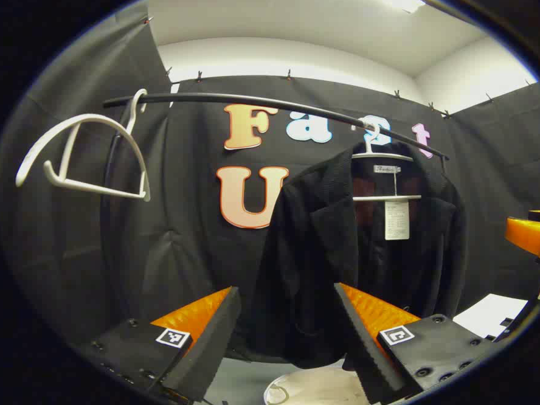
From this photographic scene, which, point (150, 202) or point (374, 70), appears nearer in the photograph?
point (150, 202)

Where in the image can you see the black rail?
(236, 98)

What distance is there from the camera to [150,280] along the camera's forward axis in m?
0.658

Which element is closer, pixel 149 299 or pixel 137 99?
pixel 137 99

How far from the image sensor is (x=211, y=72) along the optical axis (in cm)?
102.3

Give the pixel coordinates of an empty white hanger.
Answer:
[84,154]

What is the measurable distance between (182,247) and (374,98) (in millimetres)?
1473

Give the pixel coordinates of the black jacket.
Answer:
(346, 264)

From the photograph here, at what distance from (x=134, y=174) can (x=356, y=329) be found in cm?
85.5

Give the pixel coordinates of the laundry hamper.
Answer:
(315, 391)

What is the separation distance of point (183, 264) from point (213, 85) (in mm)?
1126

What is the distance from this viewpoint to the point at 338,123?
36.25 inches

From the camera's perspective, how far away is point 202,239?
908 millimetres

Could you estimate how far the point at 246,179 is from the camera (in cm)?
91.1

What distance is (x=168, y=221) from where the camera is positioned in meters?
0.845

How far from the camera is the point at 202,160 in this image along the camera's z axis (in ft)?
3.018

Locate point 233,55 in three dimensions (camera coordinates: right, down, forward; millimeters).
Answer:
(-324, -1339, 1111)

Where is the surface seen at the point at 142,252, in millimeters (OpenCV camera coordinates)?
(-542, 242, 669)

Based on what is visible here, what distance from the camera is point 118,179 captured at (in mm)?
541

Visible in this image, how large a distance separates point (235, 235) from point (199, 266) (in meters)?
0.264

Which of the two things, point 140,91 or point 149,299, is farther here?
point 149,299
